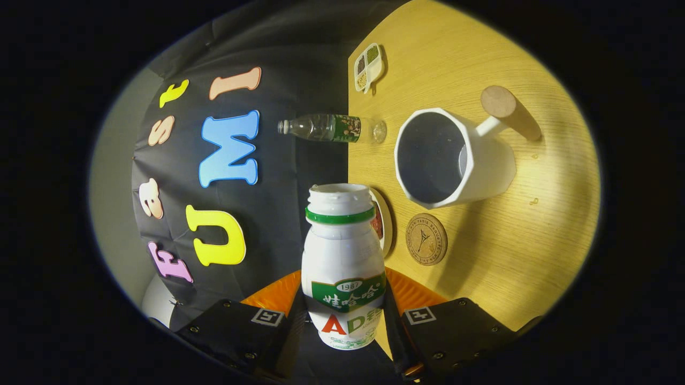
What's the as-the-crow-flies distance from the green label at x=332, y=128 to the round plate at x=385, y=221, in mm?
226 mm

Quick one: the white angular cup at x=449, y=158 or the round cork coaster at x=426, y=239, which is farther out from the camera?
the round cork coaster

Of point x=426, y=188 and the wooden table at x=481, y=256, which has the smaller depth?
point x=426, y=188

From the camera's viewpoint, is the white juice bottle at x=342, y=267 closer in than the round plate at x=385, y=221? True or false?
true

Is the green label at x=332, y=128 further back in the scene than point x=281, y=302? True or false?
true

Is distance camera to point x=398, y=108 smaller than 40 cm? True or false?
true

